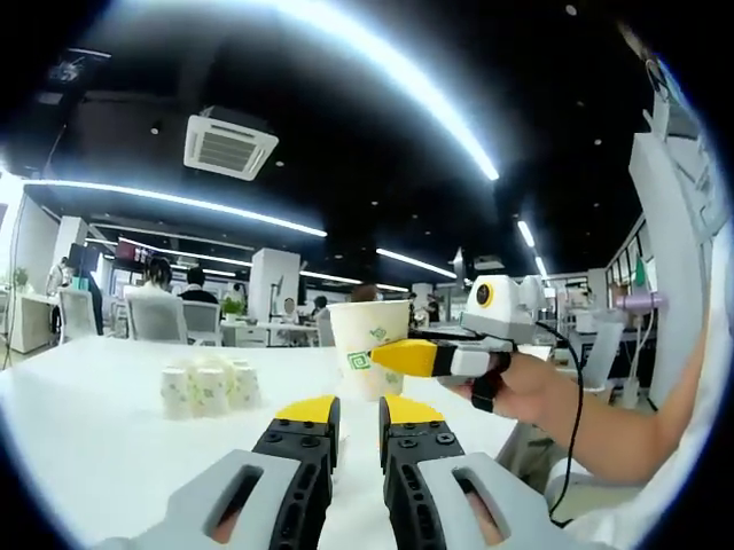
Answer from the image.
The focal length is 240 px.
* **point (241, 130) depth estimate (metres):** 1.715
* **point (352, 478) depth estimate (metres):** 0.229
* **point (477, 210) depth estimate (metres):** 3.495
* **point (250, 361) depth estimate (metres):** 0.842
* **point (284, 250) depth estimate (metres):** 5.339
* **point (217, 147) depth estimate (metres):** 1.867
